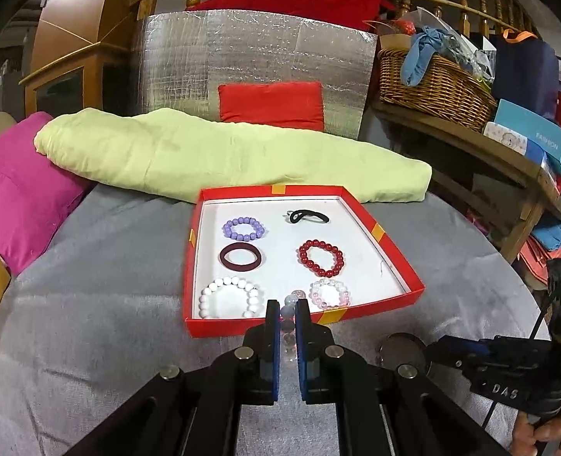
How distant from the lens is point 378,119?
1011 millimetres

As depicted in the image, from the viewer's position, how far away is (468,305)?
254 millimetres

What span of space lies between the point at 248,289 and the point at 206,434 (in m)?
0.21

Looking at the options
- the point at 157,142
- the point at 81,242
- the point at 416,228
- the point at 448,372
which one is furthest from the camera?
the point at 416,228

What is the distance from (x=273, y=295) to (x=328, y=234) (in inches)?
5.77

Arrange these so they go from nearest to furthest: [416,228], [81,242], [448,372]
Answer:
[448,372]
[81,242]
[416,228]

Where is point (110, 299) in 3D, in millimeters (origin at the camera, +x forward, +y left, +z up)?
(214, 198, -78)

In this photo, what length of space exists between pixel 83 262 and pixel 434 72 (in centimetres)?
97.7

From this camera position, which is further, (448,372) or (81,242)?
(81,242)

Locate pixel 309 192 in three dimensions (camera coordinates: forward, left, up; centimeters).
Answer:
(43.7, -5.4, 6.7)

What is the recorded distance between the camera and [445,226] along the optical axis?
46.0 cm

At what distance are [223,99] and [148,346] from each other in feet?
2.93

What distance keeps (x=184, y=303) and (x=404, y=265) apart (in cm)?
26.5

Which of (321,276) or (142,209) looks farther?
(142,209)

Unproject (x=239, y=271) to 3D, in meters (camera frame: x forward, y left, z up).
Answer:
(0.274, 0.048, -0.051)

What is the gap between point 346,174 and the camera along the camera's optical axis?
18.65 inches

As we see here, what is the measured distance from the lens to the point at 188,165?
37.0 centimetres

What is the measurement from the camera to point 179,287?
248mm

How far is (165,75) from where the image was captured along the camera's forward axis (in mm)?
731

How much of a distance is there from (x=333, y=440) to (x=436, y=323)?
18.9 centimetres

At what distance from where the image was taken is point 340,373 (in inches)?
2.55

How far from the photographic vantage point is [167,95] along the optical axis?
78.8 centimetres

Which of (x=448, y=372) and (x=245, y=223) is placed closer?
(x=448, y=372)
